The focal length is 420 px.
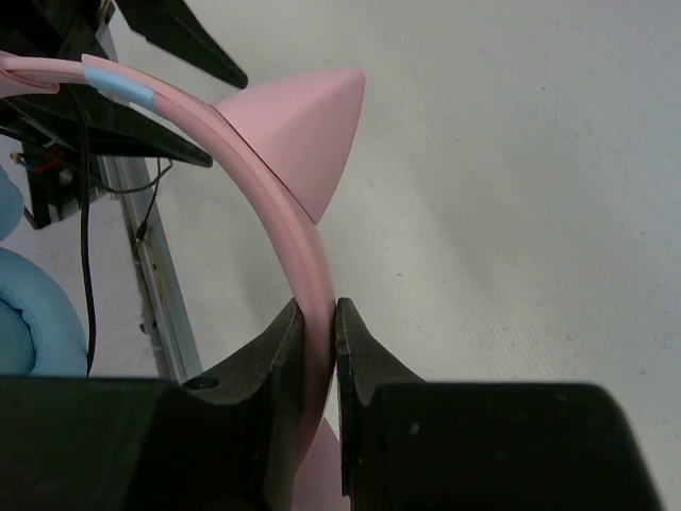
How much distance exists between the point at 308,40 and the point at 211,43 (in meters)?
0.225

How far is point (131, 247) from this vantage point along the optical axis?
0.432m

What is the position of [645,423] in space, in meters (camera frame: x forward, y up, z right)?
(0.269, -0.105, 0.199)

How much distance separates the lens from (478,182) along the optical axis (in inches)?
13.44

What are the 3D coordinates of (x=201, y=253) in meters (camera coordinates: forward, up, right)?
(0.404, 0.008, -0.135)

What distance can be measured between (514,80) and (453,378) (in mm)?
255

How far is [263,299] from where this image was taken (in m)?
0.372

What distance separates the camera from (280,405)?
80 mm

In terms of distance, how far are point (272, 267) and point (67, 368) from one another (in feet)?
0.735

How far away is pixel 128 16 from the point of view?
0.233 m

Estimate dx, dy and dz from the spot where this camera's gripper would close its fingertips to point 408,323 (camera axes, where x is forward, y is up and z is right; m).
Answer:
(0.181, -0.032, 0.059)

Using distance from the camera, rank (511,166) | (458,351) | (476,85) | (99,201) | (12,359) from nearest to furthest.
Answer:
(12,359), (458,351), (511,166), (476,85), (99,201)

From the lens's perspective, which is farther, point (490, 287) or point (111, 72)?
point (490, 287)

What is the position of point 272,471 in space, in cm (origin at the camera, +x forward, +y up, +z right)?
(7.4, -3.7, -1.2)

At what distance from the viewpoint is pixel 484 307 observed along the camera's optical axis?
31.6 cm

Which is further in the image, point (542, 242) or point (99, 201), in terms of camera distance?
point (99, 201)

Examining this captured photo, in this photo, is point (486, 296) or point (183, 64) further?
point (183, 64)

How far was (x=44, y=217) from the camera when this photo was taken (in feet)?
1.584

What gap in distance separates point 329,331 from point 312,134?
60 mm

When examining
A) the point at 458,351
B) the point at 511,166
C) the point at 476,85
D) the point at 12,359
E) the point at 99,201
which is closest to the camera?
the point at 12,359

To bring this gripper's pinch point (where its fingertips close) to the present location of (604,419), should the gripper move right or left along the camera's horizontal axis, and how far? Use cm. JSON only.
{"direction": "right", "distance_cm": 2.7}

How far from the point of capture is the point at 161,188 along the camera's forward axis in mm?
439

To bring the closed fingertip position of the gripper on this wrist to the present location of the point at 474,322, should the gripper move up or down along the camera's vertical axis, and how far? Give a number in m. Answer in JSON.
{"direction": "down", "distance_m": 0.029}

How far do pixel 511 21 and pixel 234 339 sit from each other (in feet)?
1.233

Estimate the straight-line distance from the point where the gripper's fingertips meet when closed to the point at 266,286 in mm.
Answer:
233

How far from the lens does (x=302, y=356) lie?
119 millimetres

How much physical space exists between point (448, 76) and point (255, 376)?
367 mm
